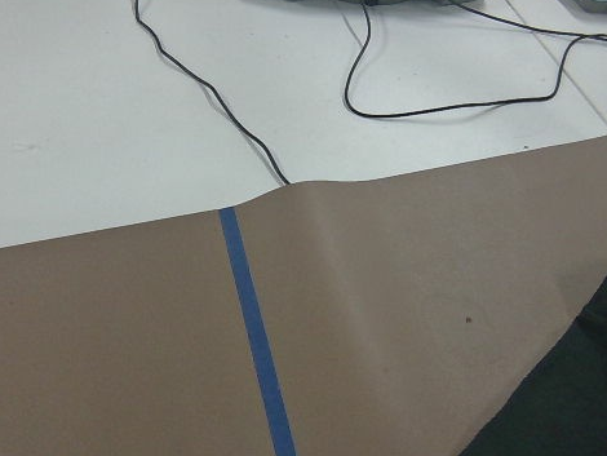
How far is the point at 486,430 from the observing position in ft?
1.002

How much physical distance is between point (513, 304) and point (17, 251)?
299 millimetres

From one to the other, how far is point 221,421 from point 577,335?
205 mm

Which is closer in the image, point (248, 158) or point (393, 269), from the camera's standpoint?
point (393, 269)

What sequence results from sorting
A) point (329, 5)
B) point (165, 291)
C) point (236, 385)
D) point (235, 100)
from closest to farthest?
point (236, 385), point (165, 291), point (235, 100), point (329, 5)

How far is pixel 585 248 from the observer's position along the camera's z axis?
38.0 centimetres

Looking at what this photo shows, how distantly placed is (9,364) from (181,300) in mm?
95

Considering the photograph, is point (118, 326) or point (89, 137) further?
point (89, 137)

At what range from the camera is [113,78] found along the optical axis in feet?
2.062

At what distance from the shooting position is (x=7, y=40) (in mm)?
659

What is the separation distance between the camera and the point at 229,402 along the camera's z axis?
315 millimetres

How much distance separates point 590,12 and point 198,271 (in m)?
0.626

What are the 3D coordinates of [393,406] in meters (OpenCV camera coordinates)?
(0.047, 0.094, 0.315)

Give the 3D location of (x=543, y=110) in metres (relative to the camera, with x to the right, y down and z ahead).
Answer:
(0.251, -0.123, 0.621)

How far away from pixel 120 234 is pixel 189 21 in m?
0.398

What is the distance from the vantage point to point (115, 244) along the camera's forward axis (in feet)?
1.225

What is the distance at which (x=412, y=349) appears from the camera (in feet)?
1.098

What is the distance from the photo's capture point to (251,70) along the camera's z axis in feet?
2.116

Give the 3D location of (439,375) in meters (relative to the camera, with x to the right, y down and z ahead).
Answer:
(0.075, 0.081, 0.326)

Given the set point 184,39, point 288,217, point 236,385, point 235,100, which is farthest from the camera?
point 184,39

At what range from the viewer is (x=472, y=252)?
377 mm

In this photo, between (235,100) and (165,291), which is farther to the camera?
(235,100)

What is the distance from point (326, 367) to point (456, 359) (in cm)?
7.3
